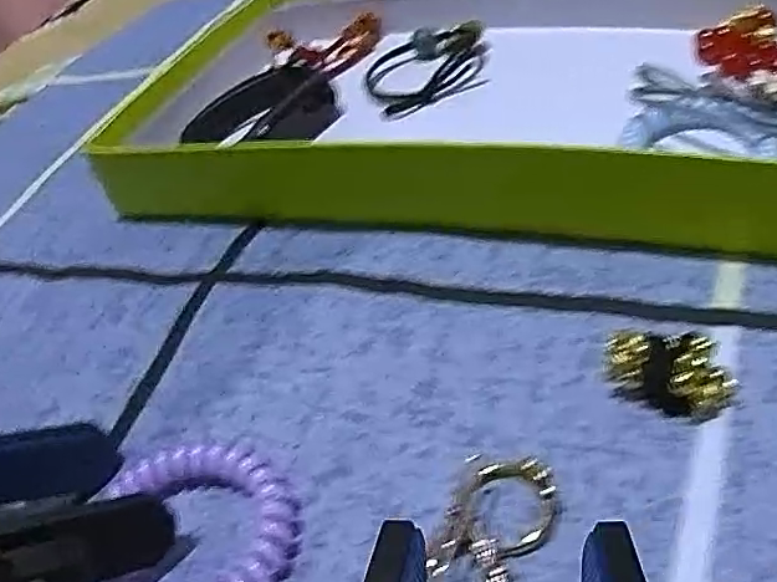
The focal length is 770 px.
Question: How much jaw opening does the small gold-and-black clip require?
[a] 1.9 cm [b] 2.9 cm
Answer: a

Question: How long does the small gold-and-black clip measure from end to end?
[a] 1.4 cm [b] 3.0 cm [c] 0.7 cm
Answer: b

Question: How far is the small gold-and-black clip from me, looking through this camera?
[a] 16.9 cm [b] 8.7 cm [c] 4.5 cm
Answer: a

